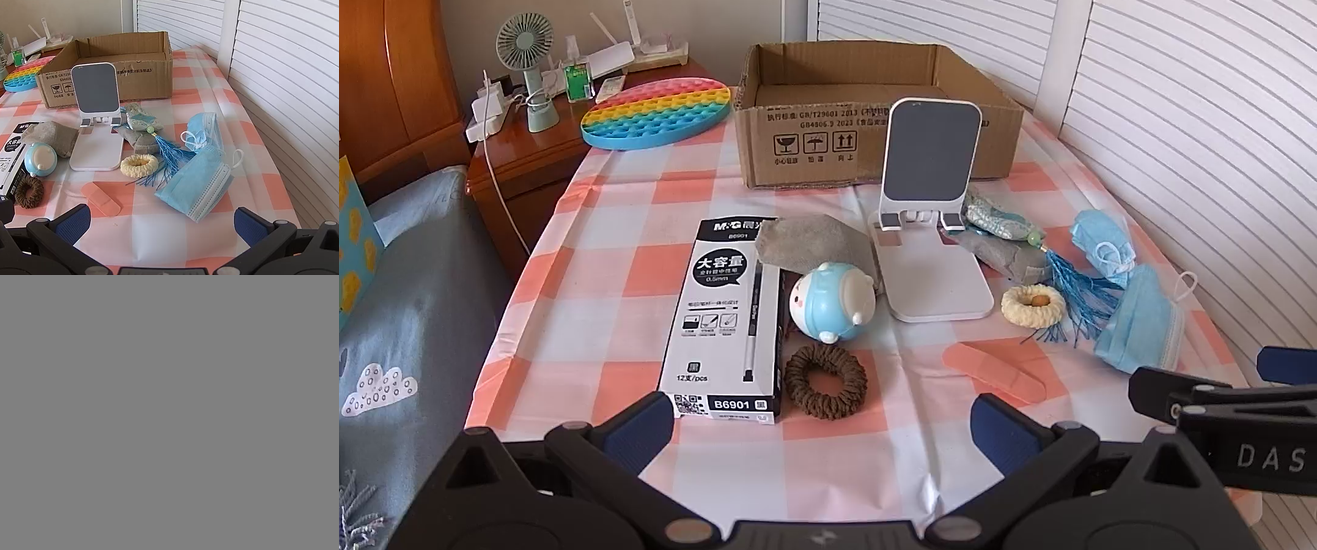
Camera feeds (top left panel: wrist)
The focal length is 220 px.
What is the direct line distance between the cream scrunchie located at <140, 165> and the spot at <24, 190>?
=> 163 millimeters
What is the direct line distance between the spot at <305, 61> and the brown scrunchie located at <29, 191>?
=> 488 millimeters
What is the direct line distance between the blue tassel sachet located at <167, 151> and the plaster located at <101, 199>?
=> 106 millimeters
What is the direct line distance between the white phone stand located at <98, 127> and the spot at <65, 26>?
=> 911 millimeters
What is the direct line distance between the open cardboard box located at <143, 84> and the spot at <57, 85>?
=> 159 millimeters
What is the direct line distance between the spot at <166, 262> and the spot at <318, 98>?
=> 361 millimeters
